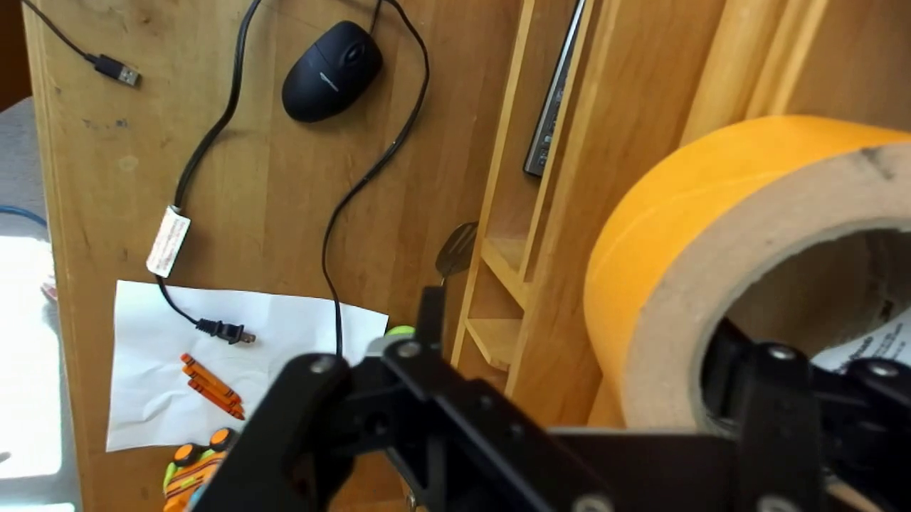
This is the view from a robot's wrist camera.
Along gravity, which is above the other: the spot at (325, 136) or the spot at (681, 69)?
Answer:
The spot at (681, 69) is higher.
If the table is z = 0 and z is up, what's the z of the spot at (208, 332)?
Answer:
It's 1.1 inches up.
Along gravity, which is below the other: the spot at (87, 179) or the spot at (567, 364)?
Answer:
The spot at (87, 179) is lower.
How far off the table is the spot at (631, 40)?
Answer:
It's 14.7 inches up.
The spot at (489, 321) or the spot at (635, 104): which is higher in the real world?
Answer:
The spot at (635, 104) is higher.
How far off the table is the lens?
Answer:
It's 21.6 inches up.
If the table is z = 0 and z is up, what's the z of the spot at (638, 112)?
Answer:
It's 14.8 inches up.
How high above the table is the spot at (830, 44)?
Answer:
It's 16.8 inches up.
